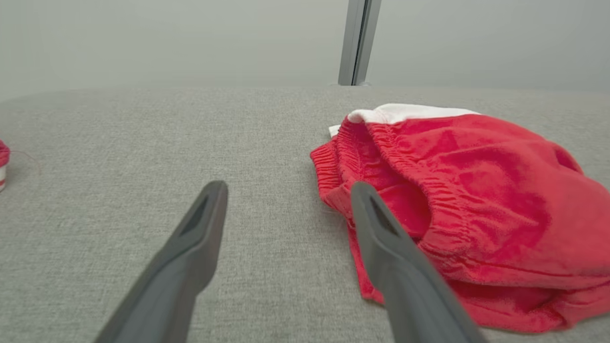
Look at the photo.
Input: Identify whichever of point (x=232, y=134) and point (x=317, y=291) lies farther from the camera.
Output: point (x=232, y=134)
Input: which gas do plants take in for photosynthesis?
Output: Plants take in carbon dioxide.
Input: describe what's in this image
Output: A two-fingered gripper is over a grey surface with a crumpled red and white piece of fabric on the right, part of another red and white item at the left edge, and a pale wall with a metal post behind.
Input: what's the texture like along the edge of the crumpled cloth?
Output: It's gathered and ribbed, with small puckered folds.
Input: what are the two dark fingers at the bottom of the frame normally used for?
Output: They're for gripping and picking up objects.
